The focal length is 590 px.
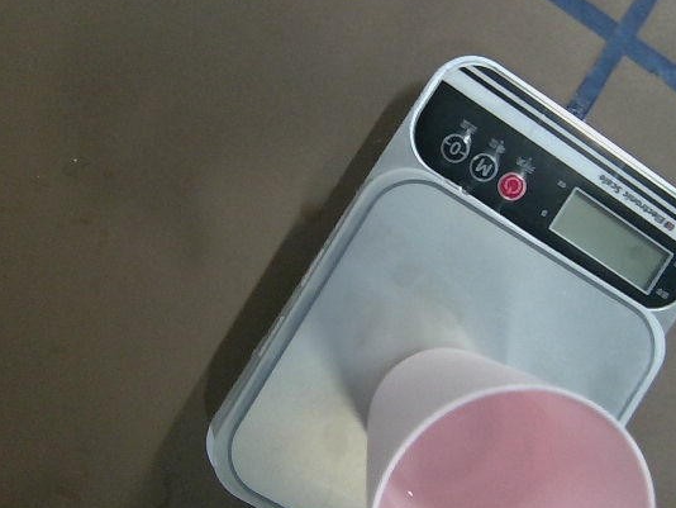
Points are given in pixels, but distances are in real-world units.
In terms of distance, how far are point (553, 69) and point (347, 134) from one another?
0.10m

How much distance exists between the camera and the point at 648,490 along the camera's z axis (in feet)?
0.52

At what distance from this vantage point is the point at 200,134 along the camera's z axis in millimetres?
254

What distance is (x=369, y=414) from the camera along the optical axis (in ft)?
0.73

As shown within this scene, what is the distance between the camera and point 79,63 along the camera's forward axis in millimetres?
249

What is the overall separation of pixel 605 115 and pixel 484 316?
0.370ft

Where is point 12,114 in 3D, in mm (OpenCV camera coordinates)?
(-135, -58, 249)

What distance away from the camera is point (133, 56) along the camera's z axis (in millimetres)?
250

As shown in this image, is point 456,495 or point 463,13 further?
point 463,13

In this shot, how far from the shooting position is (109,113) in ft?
0.82

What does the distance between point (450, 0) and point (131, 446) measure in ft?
0.79

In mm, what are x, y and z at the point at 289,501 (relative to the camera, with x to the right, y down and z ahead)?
(-19, 98, 237)

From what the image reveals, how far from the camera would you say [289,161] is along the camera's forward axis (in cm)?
25.7

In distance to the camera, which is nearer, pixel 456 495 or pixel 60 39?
pixel 456 495

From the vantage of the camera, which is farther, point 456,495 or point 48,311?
point 48,311

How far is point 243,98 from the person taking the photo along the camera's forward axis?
25.4 cm

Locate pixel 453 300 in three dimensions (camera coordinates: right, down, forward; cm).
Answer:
(4.6, 1.9, 23.3)

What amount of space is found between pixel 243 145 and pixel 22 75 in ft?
0.31

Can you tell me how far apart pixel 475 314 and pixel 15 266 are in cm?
19.3

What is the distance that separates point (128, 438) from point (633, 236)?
0.24 metres

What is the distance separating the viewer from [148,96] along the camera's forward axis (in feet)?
0.82
